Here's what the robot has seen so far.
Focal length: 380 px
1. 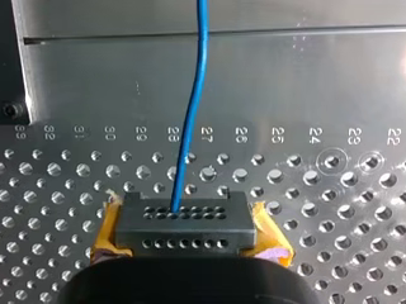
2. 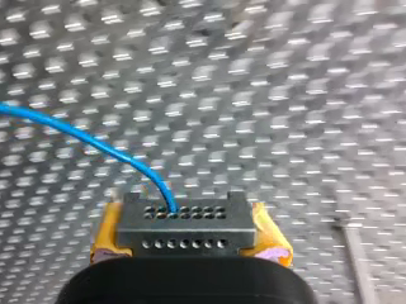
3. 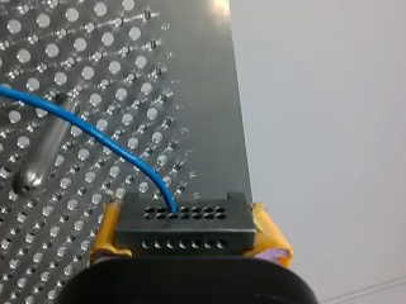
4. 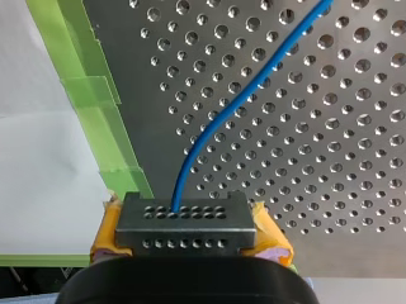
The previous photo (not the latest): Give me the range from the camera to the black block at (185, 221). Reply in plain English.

From where the picture was taken, the black block at (185, 221) is about 12.0 cm away.

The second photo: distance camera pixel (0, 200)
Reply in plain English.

Pixel (0, 200) sits 28.1 cm from the camera.

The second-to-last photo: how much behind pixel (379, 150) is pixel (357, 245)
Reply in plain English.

Along the viewing axis, pixel (357, 245) lies beyond pixel (379, 150) by 16.8 cm.

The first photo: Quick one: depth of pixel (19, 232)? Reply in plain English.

The camera depth at pixel (19, 232) is 26.0 cm.

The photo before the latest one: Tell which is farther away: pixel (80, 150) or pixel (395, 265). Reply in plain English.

Between pixel (80, 150) and pixel (395, 265), the one lying at greater depth is pixel (395, 265).

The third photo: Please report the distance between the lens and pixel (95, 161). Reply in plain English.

Relative to the camera, pixel (95, 161) sits at a depth of 30.1 cm.

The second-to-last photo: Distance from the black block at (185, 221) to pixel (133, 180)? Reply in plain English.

The distance of pixel (133, 180) from the black block at (185, 221) is about 20.1 cm.

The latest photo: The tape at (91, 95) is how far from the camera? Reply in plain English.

The range from the camera to the tape at (91, 95) is 29.8 cm.

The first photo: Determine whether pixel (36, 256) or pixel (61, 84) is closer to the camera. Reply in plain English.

Between pixel (61, 84) and pixel (36, 256), the nearer to the camera turns out to be pixel (61, 84).

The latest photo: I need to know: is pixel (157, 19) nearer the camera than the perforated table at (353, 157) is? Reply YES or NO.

YES

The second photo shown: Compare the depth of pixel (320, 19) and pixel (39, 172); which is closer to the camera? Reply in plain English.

Of pixel (320, 19) and pixel (39, 172), the camera is closer to pixel (320, 19).

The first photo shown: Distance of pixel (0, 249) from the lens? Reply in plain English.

The camera depth at pixel (0, 249) is 26.6 cm.

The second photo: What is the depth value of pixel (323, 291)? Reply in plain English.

The estimated depth of pixel (323, 291) from the camera is 33.9 cm.

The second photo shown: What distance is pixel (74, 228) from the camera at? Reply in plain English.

Looking through the camera, pixel (74, 228) is about 29.8 cm away.

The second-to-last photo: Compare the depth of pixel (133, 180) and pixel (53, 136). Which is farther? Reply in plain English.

Looking at pixel (133, 180) and pixel (53, 136), the one further back is pixel (133, 180).

